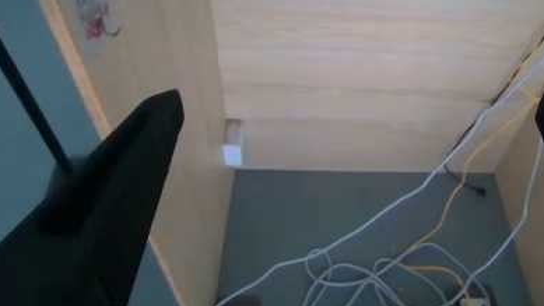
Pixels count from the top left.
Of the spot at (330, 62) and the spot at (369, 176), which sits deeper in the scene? The spot at (369, 176).
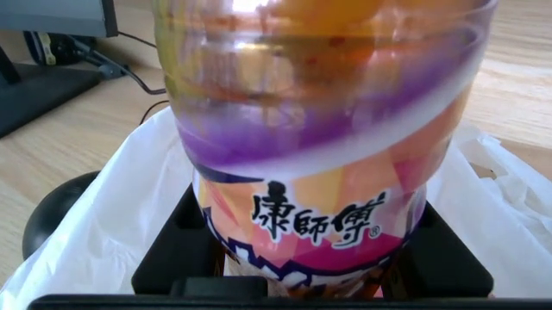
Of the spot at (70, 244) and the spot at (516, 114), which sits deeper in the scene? The spot at (516, 114).
